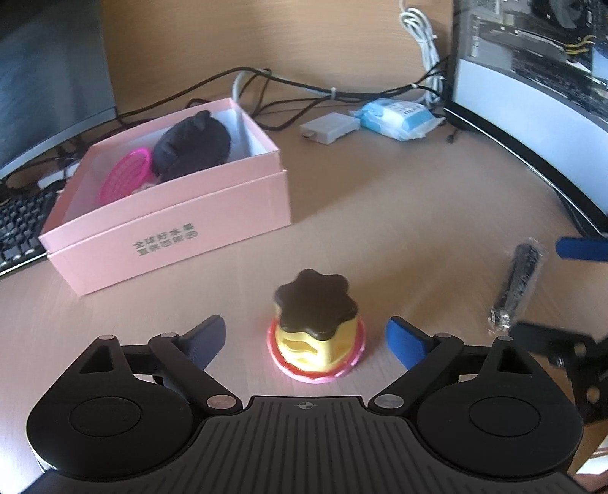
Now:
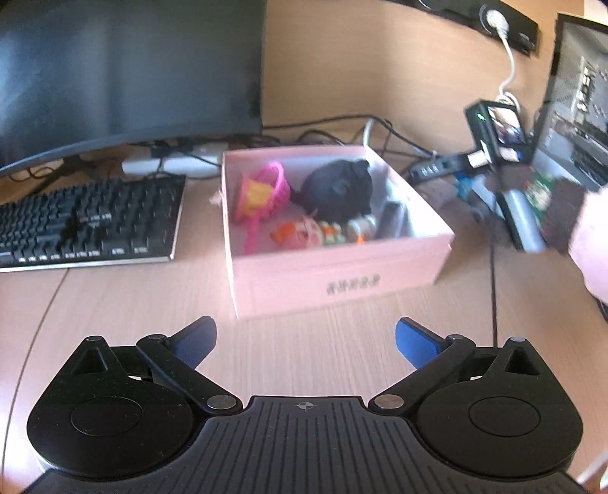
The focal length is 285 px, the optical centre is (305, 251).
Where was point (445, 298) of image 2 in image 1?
[305, 240]
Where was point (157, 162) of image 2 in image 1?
[61, 172]
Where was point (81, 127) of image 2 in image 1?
out of view
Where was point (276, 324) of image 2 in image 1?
[107, 296]
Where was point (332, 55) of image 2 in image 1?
[195, 24]
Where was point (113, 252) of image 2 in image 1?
[13, 259]
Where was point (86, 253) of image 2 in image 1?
out of view
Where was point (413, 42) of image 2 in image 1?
out of view
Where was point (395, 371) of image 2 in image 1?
hidden
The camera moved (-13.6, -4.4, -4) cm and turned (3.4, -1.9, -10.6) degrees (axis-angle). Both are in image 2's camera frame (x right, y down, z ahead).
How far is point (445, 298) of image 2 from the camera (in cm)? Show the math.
In image 1: (305, 240)
Lens distortion: too large to triangulate
Depth by eye ≈ 26.6 cm
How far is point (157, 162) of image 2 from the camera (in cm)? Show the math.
In image 1: (61, 172)
Lens distortion: too large to triangulate
Depth by eye ≈ 39.8 cm
